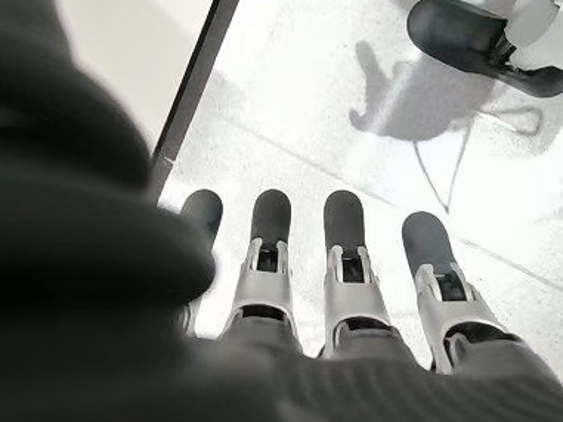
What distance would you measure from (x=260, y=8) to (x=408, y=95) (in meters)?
0.236

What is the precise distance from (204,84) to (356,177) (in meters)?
0.257

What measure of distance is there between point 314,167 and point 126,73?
26.8cm

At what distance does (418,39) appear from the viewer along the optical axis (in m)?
0.528

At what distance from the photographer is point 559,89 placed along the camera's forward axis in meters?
0.488

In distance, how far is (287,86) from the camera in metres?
0.598

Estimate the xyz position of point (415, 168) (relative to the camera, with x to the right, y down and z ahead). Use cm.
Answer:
(17.1, -5.4, 56.4)

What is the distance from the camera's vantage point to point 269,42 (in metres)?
0.598

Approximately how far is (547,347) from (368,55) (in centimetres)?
41.9

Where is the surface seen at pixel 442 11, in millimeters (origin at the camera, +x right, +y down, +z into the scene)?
(187, -233, 510)

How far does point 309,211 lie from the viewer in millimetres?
606

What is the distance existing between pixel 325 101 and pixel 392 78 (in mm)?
88

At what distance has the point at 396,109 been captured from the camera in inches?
22.20

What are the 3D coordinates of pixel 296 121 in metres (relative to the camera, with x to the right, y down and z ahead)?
(0.021, -0.123, 0.600)

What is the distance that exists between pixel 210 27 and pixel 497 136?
0.383m

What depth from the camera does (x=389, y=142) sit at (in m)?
0.570

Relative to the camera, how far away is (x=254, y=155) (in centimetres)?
62.0

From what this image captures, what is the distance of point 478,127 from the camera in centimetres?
54.0
